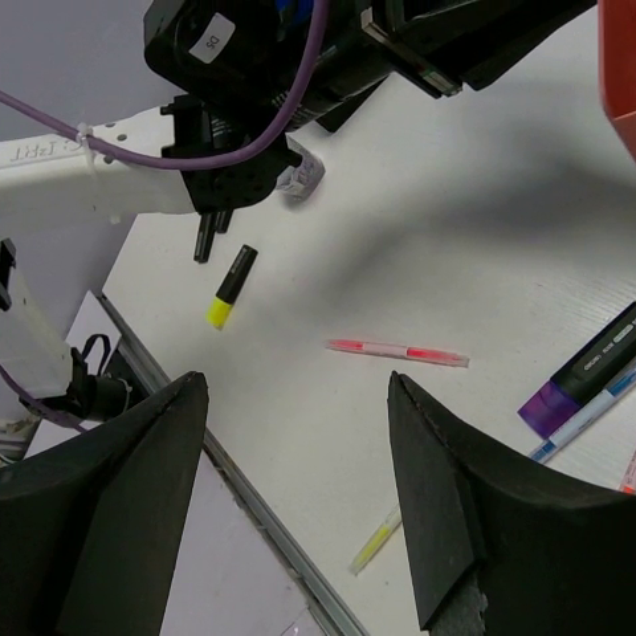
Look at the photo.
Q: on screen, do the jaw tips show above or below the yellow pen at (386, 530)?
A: above
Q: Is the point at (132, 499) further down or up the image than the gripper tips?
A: down
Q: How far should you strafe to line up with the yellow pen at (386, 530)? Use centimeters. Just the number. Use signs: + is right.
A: +6
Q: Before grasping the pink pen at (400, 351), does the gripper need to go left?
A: nope
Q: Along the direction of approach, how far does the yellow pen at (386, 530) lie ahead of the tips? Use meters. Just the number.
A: 0.05
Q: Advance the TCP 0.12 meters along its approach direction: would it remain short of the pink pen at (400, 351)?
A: yep
